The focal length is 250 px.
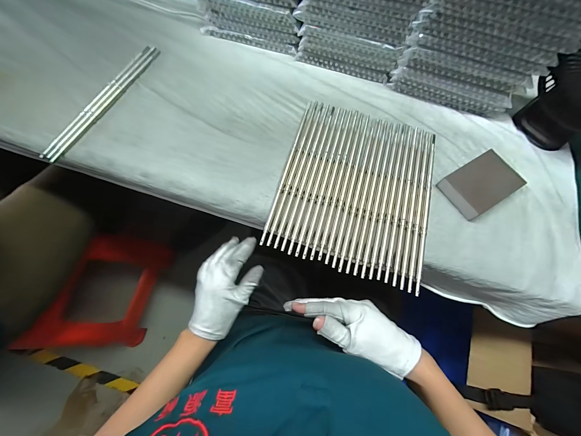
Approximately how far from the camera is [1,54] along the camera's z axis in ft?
1.39

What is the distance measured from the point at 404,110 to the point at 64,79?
575 millimetres

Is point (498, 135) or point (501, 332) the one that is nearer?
point (498, 135)

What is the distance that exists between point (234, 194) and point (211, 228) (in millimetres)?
696

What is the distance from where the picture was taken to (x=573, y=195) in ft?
1.24

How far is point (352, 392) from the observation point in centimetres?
21.3

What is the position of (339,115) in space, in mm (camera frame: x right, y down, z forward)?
(83, -174, 425)

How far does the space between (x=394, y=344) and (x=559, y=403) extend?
0.44 metres

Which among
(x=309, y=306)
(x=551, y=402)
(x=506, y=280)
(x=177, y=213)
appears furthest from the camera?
(x=177, y=213)

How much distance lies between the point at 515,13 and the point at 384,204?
27.3 centimetres

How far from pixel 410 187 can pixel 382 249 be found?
0.11 metres

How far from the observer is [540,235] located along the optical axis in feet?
1.17

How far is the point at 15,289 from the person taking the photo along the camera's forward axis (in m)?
0.48

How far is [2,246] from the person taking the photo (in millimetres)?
465

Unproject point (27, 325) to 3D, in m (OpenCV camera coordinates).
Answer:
(-0.556, 0.228, 0.532)

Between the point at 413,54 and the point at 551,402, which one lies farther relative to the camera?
the point at 551,402

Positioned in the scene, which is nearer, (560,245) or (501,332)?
(560,245)

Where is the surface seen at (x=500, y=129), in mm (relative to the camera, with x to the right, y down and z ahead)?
(350, -147, 419)

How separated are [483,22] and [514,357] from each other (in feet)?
1.86

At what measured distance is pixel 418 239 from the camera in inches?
13.57

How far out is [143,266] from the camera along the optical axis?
875 millimetres

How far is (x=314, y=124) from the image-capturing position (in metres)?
0.41

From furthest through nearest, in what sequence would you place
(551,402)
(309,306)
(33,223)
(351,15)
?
(33,223) > (551,402) > (351,15) > (309,306)
